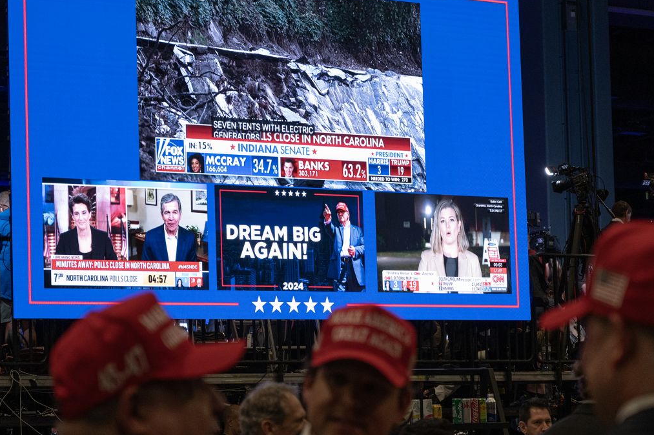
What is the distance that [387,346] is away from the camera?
7.20 ft

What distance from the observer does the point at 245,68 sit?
8.92 metres

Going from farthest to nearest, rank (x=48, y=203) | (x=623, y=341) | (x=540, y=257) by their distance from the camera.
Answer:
1. (x=540, y=257)
2. (x=48, y=203)
3. (x=623, y=341)

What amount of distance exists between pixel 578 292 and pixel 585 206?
812 mm

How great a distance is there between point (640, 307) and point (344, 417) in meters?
0.79

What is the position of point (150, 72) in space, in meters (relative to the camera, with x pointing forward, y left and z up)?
(8.61, 1.22, 1.00)

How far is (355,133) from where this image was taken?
9.06 meters

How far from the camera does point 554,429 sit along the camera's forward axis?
10.7 feet

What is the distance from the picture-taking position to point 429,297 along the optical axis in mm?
9034

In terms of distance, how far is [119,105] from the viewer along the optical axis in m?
8.48

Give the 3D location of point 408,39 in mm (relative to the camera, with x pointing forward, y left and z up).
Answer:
(9314, -614, 1341)

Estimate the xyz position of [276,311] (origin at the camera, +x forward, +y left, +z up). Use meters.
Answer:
(8.70, 0.35, -0.66)

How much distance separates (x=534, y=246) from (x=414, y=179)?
2.25 metres

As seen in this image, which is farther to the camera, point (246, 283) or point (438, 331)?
point (438, 331)

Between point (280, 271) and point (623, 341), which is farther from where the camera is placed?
point (280, 271)

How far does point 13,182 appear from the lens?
8123mm

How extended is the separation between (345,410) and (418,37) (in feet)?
24.2

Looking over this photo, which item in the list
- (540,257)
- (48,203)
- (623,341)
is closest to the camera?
(623,341)

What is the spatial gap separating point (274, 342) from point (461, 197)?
1.95 meters

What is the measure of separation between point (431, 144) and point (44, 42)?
2.87m

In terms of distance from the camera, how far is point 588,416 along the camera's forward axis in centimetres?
321

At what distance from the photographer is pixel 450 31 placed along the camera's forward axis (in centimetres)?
940

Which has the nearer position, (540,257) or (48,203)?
(48,203)
